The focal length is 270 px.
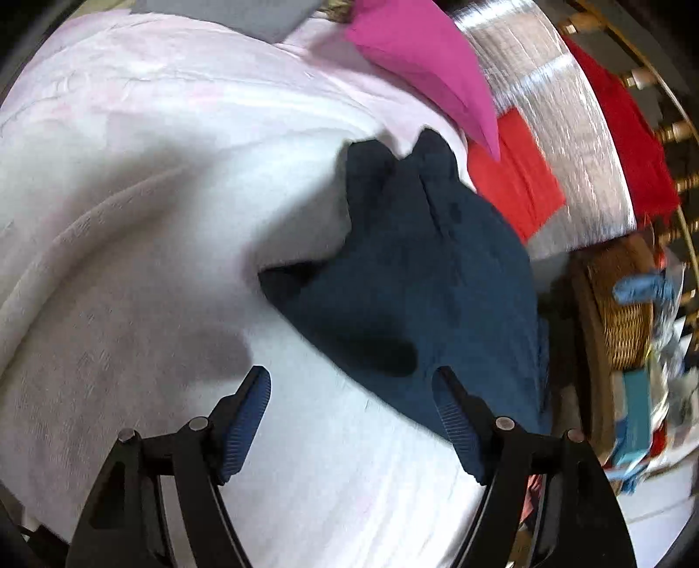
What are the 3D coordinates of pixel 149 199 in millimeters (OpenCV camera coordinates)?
(-108, -54, 107)

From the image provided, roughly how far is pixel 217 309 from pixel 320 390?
74mm

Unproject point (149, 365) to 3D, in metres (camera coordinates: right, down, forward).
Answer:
(-0.090, 0.030, 0.094)

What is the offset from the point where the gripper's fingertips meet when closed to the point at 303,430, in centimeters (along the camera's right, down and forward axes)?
(-2.5, 3.8, 0.5)

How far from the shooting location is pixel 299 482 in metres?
0.12

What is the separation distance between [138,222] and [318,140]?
175mm

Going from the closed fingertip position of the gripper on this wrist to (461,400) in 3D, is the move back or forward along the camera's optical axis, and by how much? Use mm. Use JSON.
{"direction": "back", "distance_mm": 43}

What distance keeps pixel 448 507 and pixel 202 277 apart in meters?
0.30

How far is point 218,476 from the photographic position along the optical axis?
0.06 meters

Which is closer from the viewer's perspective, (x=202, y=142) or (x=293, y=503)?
(x=293, y=503)

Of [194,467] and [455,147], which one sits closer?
[194,467]

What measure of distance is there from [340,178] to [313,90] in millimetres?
143

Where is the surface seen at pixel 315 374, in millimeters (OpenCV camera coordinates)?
(-20, 44, 152)

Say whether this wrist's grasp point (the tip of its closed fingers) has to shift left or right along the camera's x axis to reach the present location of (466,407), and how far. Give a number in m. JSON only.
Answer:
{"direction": "right", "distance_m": 0.041}

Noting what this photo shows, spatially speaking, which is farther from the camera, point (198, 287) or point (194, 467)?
point (198, 287)

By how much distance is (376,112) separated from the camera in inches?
13.79

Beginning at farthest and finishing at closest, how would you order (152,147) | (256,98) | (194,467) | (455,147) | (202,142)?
(455,147) > (256,98) > (202,142) > (152,147) > (194,467)

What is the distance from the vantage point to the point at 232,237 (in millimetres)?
140

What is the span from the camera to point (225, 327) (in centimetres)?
12.5

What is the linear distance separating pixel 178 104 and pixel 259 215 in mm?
115

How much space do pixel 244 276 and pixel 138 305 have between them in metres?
0.06

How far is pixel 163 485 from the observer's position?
79mm

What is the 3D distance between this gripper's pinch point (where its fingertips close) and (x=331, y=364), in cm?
3.3

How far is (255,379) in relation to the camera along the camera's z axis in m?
0.10

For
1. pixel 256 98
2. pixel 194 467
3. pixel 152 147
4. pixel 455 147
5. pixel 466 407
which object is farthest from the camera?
pixel 455 147

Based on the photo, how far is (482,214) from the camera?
10.28 inches

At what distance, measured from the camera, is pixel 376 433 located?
0.555ft
